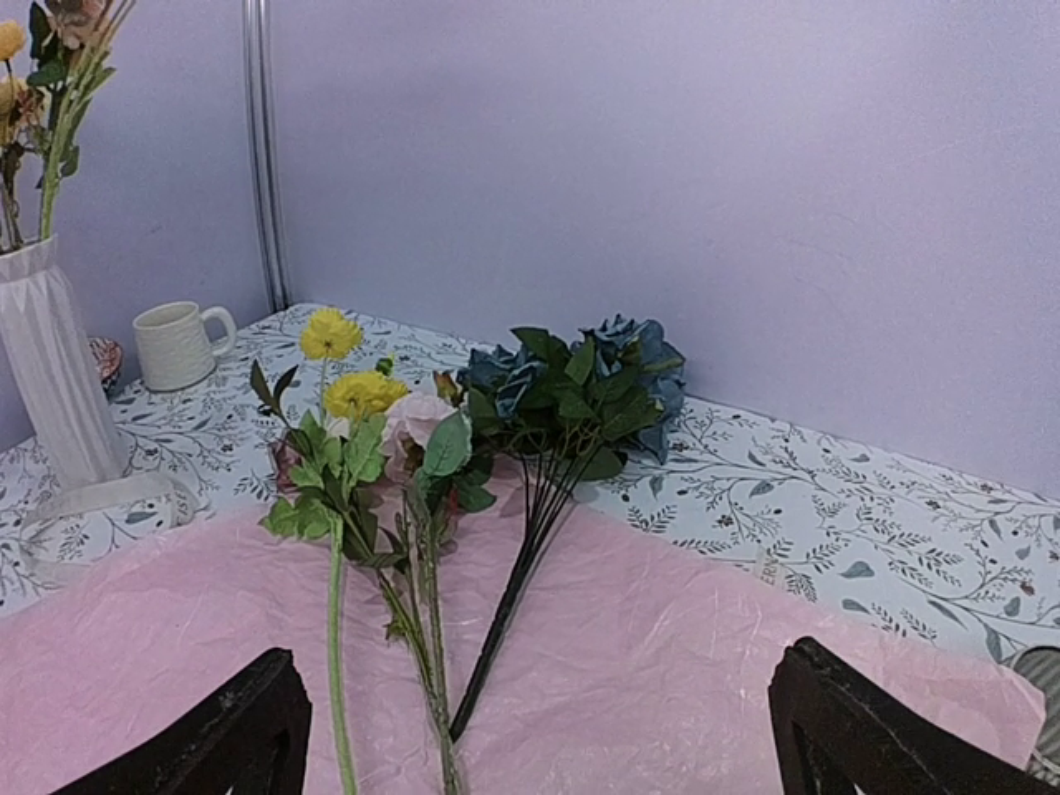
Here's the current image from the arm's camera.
Question: Trimming the picture from its left side, which would disappear sooner: the vase or the green leaf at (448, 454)?
Answer: The vase.

Question: In a horizontally flipped print of this photo, which half, right or left, should you tell a friend to check for the vase?
Answer: Right.

Question: If someone said the green leaf is to the right of the cream mug in this photo, would they be wrong?
Answer: No.

Question: Leaving out the nearer of the cream mug and the vase to the camera, is the cream mug the one left?
Answer: Yes.

Question: Suppose scene points in front of the lens get negative z values. Which object's z is the maximum of the two, the cream mug or the vase?
Answer: The vase.

